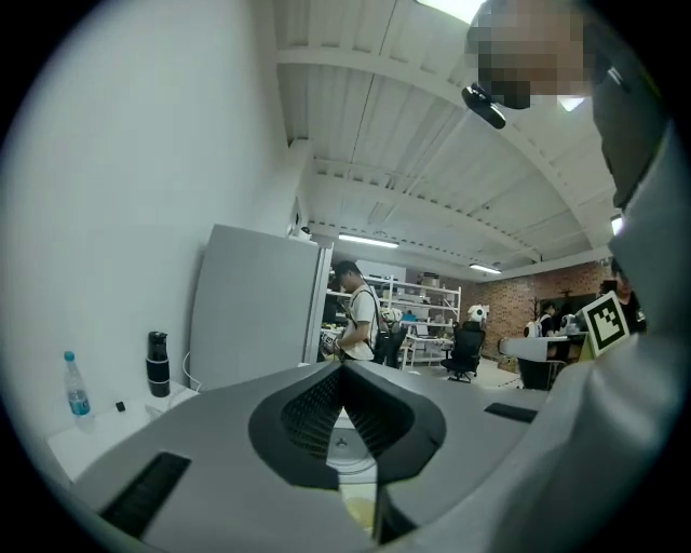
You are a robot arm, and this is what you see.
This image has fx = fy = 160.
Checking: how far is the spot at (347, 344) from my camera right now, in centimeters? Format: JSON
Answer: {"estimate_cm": 119.9}
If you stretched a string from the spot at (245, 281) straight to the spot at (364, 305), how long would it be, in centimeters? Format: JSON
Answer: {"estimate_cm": 85.0}
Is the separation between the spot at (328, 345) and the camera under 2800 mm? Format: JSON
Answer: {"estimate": true}
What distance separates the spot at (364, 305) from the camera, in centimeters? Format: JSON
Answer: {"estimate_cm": 122.6}
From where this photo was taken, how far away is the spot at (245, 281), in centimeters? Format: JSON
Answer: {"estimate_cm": 60.5}
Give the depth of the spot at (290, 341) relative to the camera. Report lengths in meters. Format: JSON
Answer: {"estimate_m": 0.631}
